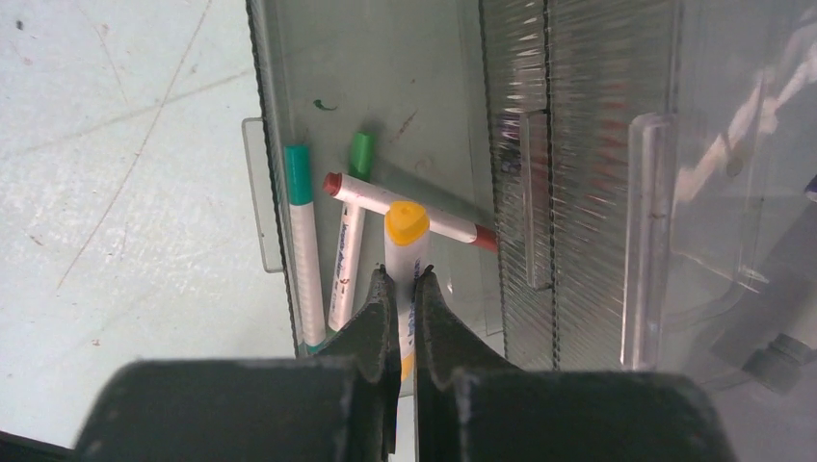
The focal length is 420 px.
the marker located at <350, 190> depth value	21 cm.
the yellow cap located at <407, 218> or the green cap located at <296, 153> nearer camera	The yellow cap.
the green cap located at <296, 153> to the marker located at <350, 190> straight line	3 cm.
